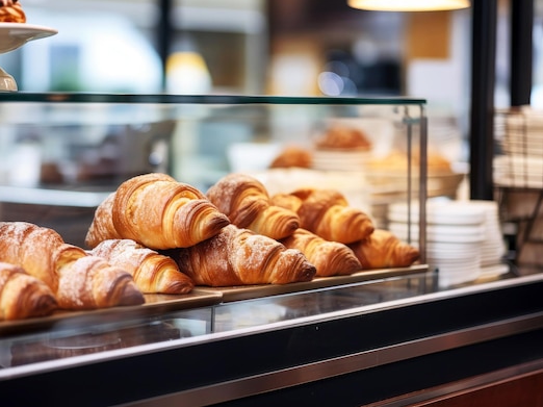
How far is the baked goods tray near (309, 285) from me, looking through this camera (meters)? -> 1.99 meters.
